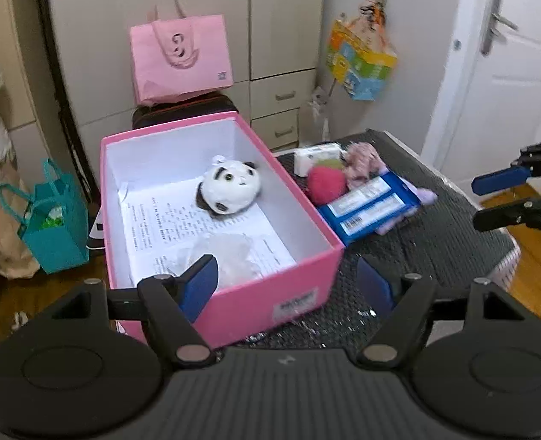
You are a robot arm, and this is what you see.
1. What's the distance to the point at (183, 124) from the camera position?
43.4 cm
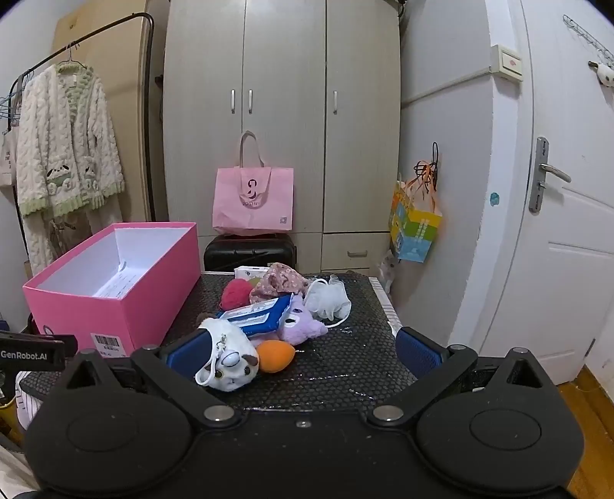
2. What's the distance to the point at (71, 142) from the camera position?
78.7 cm
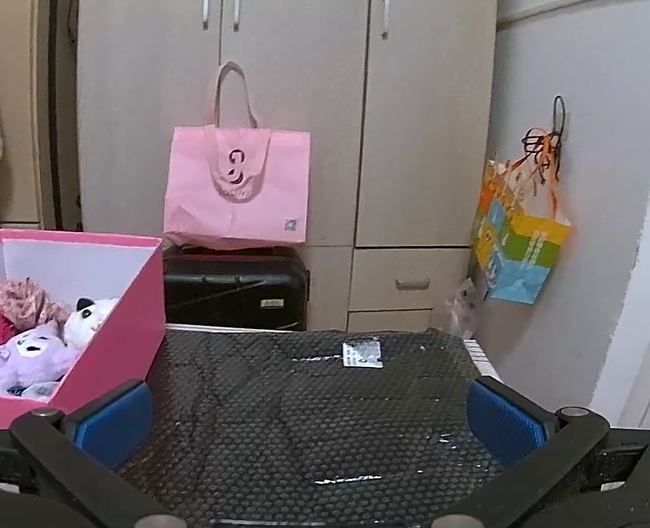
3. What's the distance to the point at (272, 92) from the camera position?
115.1 cm
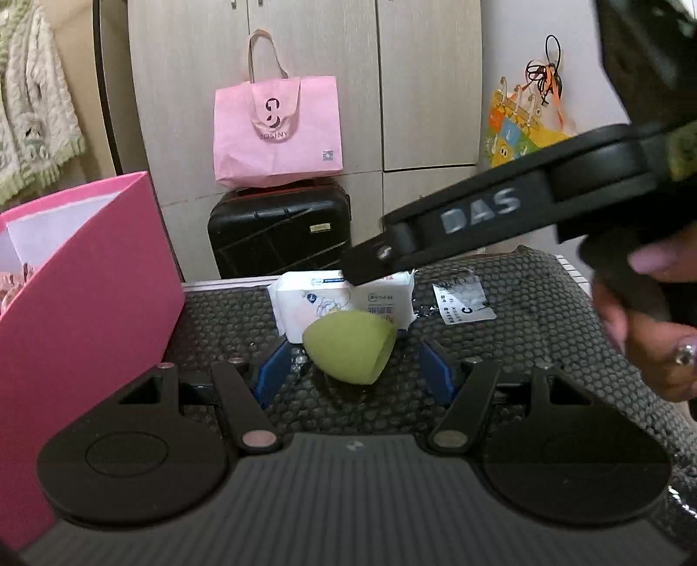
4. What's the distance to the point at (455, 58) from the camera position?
81.0 cm
